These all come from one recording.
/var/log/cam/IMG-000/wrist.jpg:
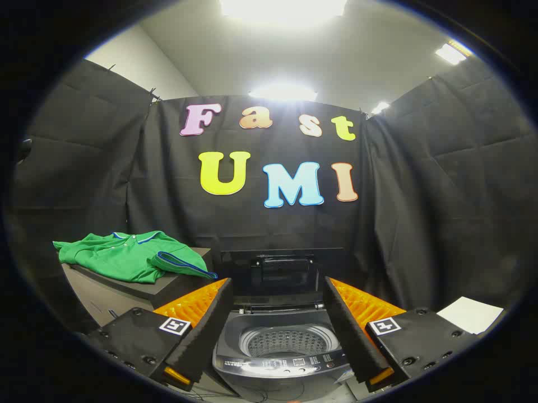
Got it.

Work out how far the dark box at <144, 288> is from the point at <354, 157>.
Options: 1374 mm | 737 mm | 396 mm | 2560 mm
1374 mm

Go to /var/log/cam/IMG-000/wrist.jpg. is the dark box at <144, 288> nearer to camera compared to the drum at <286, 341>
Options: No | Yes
Yes

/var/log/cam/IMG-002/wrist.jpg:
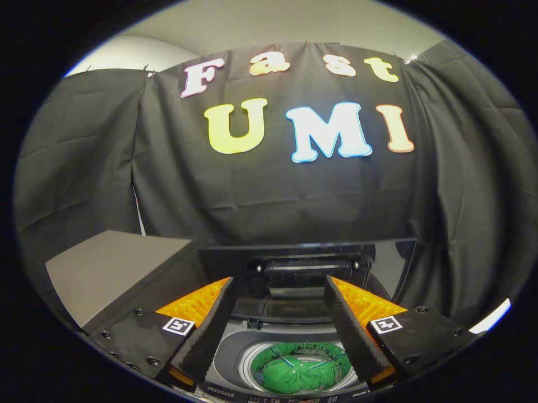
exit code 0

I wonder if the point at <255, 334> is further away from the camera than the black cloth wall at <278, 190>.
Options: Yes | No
No

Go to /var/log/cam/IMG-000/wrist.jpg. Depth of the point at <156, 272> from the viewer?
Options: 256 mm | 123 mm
256 mm

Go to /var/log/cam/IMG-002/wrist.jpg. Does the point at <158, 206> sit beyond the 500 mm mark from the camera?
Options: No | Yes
Yes

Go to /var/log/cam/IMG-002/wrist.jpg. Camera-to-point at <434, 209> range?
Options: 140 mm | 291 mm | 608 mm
608 mm

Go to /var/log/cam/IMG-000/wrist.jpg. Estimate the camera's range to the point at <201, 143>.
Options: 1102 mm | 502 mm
1102 mm

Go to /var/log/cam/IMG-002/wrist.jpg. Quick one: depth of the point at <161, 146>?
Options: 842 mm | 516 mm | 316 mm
842 mm

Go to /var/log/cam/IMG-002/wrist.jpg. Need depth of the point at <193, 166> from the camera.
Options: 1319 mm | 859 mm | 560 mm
859 mm

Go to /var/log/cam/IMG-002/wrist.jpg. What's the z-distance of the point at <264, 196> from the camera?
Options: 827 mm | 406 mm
827 mm

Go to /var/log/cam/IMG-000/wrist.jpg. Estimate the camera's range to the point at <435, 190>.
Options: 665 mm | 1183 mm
665 mm

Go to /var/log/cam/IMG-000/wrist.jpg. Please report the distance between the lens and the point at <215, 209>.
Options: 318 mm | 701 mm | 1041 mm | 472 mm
1041 mm

